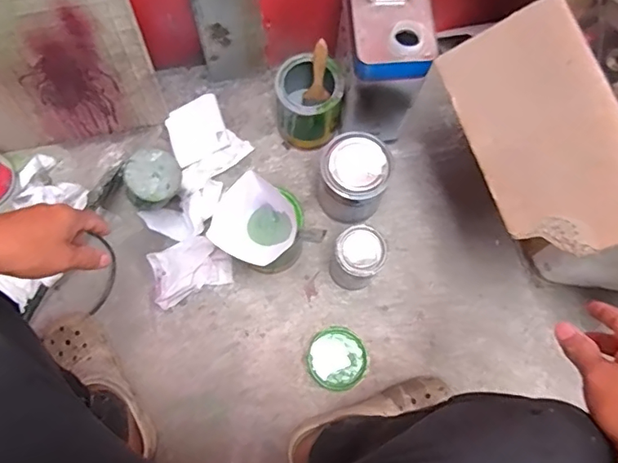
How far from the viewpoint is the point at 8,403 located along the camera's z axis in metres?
0.41

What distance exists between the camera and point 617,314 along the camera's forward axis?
43.9 centimetres

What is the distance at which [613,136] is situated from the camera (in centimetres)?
56.8

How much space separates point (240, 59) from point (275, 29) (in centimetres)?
7.9

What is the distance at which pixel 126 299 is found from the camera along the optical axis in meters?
0.80

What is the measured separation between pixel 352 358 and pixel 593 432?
442 millimetres

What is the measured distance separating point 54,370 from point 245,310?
0.39 m

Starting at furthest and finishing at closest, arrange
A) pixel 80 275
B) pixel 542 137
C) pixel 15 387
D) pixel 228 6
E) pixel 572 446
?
pixel 80 275, pixel 228 6, pixel 542 137, pixel 15 387, pixel 572 446

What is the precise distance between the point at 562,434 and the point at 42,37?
2.499 feet

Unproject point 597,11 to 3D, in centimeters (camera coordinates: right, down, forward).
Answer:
(36.3, -27.7, 66.2)

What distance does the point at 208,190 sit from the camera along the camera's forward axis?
83.8cm

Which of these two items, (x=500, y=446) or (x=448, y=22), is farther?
(x=448, y=22)

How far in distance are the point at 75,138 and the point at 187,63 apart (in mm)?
233

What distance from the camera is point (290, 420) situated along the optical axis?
0.77m

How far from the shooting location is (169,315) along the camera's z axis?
793 mm

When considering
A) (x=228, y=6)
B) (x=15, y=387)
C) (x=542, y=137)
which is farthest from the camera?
(x=228, y=6)

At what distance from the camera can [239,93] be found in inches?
35.99

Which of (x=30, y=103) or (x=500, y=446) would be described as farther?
(x=30, y=103)

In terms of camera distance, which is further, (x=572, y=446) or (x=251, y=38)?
(x=251, y=38)

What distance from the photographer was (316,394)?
77.6cm

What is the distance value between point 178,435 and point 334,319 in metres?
0.29

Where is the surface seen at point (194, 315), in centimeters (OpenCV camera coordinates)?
(-18.1, 13.2, 79.8)

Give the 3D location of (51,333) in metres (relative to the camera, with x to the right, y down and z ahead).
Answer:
(-0.380, 0.151, 0.735)
